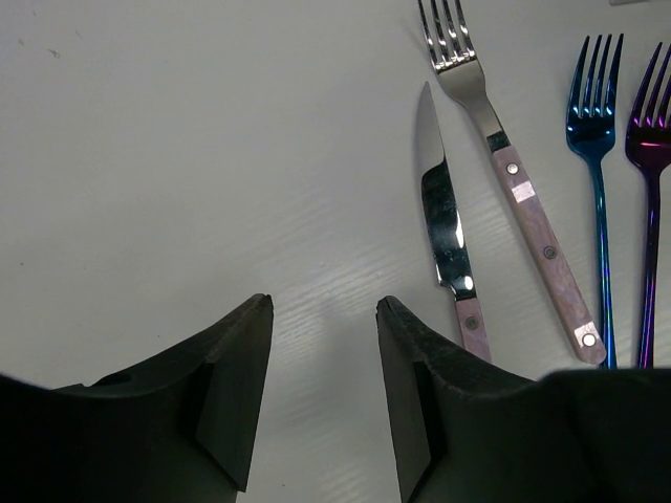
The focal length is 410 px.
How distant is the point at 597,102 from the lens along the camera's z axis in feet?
0.698

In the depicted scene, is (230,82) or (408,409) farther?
(230,82)

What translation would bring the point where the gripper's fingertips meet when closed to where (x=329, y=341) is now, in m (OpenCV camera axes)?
(0.001, 0.028, 0.070)

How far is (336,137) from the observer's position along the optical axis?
9.13 inches

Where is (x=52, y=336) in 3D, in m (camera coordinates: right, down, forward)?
(-0.168, 0.047, 0.239)

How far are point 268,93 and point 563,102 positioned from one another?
164mm

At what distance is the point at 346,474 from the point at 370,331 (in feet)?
0.243

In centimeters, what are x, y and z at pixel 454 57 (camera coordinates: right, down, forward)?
(6.5, -11.2, 22.8)

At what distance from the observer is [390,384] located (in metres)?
0.117

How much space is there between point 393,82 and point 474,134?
0.054 metres

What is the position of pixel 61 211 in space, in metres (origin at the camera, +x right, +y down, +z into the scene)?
(-0.170, -0.028, 0.249)

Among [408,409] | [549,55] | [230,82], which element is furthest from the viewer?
[230,82]

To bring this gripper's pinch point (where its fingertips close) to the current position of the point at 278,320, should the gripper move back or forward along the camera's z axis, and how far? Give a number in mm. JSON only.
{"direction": "forward", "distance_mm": 74}

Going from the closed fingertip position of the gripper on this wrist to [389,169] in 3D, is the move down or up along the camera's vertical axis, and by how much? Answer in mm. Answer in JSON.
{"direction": "up", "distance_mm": 65}

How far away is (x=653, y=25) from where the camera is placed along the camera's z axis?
21.7 centimetres

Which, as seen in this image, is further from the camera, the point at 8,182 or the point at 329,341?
the point at 8,182

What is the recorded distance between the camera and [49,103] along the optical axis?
0.849 ft

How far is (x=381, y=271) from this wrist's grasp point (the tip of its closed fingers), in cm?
7.7

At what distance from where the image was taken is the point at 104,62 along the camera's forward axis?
257mm

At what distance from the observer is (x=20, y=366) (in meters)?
0.239

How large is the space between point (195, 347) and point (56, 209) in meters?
0.215

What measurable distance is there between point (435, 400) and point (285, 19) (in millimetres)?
249

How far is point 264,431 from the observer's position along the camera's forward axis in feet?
0.715

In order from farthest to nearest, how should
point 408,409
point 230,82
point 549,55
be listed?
point 230,82 → point 549,55 → point 408,409

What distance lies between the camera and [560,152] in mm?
215

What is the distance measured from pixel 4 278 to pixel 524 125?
31.7 cm

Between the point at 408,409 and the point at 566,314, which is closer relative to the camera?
the point at 408,409
